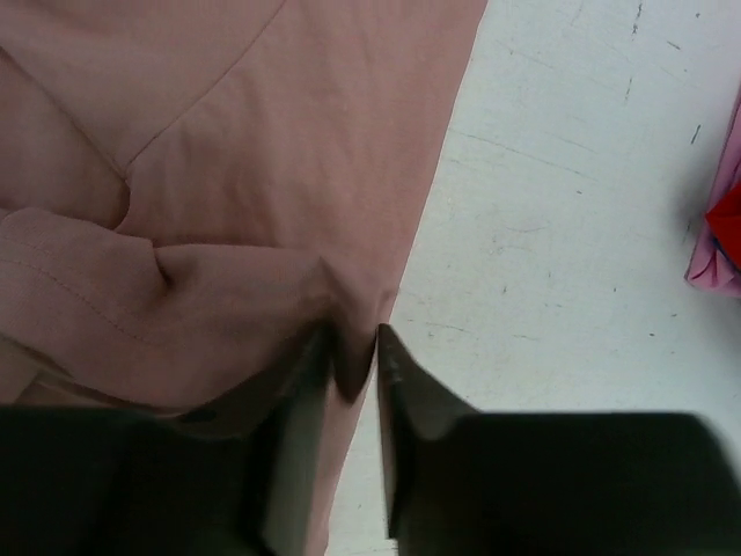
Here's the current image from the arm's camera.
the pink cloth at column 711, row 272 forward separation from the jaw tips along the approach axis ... 4 in
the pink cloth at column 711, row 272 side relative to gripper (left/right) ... right
